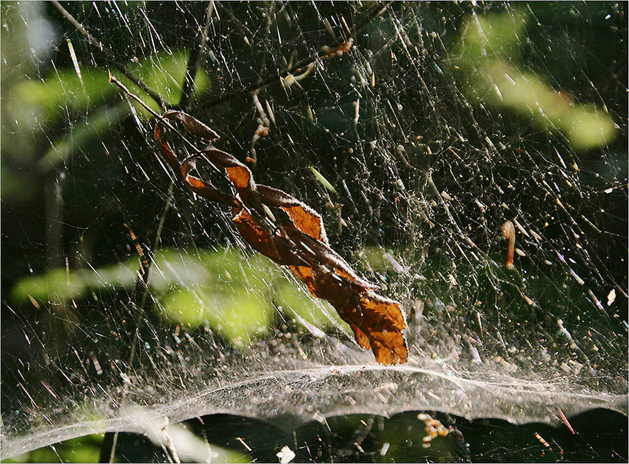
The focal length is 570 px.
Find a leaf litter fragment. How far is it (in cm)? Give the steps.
Pixel: (292, 243)
Edge pixels: (162, 118), (407, 352)
Span in the image = √((407 - 162)² + (352 - 118)²) = 339 px
Physical span ≈ 7.5 cm
Depth = focal length · physical span / span in the image = 570 · 7.5 / 339 = 12.6 cm
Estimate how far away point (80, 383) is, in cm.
13.2
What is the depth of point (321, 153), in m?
0.131
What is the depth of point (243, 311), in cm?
12.9
